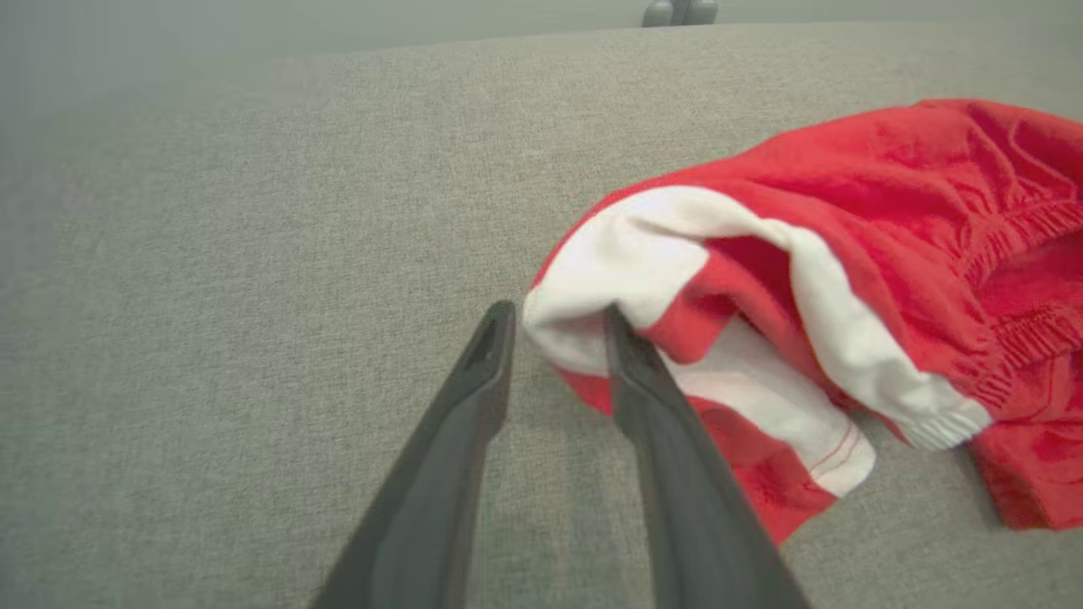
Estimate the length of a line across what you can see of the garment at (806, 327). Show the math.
True size ≈ 13.2 cm
Edge pixels: (797, 130), (816, 515)
Size in the image = √((816 − 797)² + (515 − 130)²) = 385 px
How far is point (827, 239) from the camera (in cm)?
9.1
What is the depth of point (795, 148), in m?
0.127
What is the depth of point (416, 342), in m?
0.168
